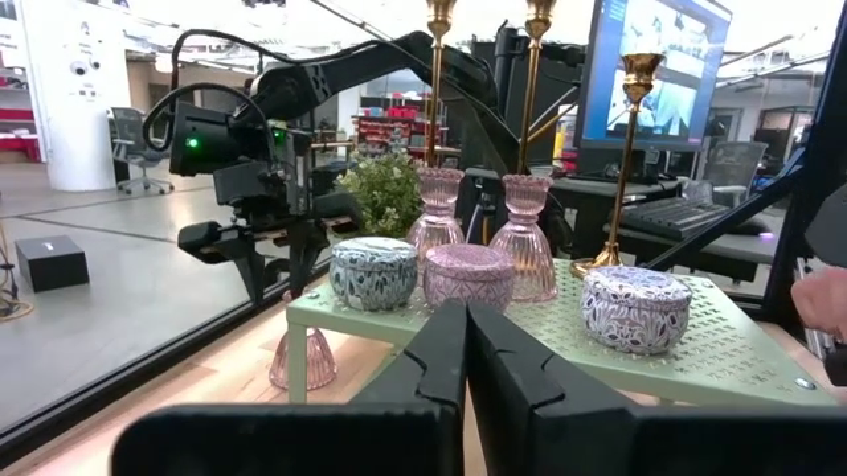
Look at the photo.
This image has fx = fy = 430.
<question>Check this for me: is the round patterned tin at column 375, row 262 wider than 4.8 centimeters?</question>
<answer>yep</answer>
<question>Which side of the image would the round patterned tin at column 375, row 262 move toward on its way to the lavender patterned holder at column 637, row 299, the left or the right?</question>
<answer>right</answer>
